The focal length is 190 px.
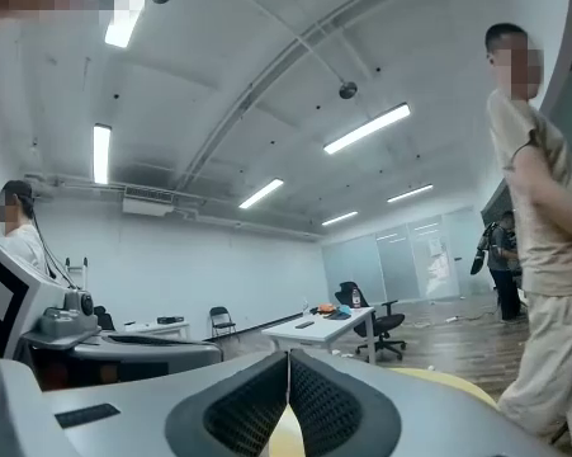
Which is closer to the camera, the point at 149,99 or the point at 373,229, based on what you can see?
the point at 149,99

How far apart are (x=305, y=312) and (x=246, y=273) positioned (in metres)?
3.602

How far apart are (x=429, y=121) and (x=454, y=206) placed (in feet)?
9.397

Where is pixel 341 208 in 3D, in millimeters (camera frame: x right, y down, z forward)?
(2037, -747, 6907)

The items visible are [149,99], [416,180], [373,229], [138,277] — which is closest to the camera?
[149,99]

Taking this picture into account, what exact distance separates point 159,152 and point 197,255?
2.399 m

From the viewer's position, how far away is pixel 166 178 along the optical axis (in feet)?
11.817

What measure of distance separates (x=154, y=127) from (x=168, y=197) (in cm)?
146.7

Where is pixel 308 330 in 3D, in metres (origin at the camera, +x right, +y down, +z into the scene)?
(0.161, 0.719, 1.226)

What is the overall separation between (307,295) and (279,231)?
95.04 inches

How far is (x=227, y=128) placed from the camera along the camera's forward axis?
2.736 meters

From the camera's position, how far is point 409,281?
5.049 meters

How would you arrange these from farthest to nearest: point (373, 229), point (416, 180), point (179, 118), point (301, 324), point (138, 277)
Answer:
point (373, 229) → point (416, 180) → point (138, 277) → point (179, 118) → point (301, 324)

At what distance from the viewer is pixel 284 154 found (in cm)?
396.3

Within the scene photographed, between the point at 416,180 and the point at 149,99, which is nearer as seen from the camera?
the point at 149,99

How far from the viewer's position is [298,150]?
3894 mm

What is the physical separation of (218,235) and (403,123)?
4887 millimetres

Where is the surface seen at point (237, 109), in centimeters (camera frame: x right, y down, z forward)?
(-66.3, -166.2, 247.6)

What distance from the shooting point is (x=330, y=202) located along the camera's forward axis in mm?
6802

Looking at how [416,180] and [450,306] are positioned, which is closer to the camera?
[450,306]

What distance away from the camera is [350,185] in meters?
5.743

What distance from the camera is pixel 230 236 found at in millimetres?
5066

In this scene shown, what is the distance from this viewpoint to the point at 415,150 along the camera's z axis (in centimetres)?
407.5
